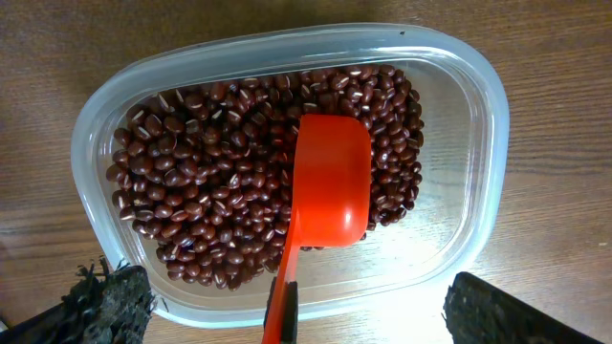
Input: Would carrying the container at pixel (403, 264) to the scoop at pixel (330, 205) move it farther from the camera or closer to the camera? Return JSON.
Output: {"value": "closer"}
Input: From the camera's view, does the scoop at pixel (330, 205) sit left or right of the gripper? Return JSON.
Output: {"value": "right"}
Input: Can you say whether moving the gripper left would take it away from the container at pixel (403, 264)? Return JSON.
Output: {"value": true}
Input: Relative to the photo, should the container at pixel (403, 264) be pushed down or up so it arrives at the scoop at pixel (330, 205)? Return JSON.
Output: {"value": "up"}
